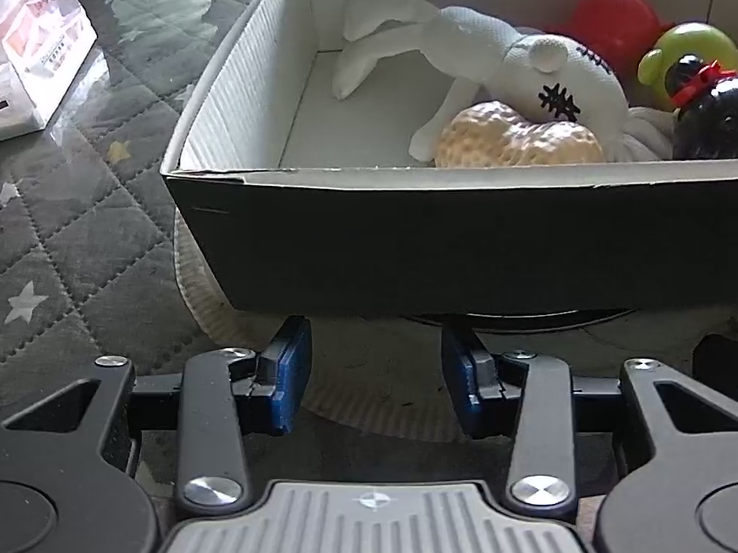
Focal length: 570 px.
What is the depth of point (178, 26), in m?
0.413
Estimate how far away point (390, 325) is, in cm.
20.1
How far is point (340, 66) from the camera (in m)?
0.292
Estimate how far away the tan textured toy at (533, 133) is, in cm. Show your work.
True size ≈ 5.7 cm
Endpoints: (441, 135), (592, 133)
Size in the image = √((592 − 441)² + (135 − 133)²) = 151 px
Distance = focal length × true size ÷ size in the image = 570 × 5.7 ÷ 151 = 21.5 cm
